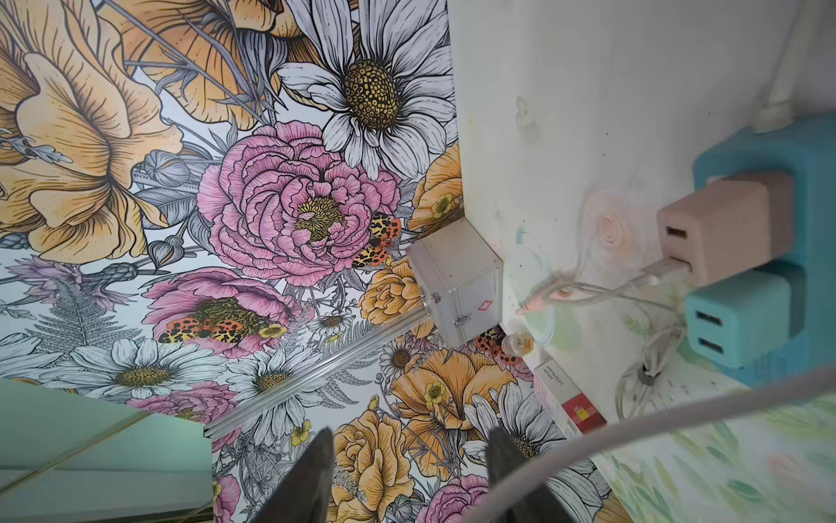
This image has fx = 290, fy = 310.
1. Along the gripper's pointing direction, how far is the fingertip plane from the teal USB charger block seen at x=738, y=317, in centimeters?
6.5 cm
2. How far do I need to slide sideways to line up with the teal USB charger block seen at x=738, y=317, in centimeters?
Right 16.9 cm
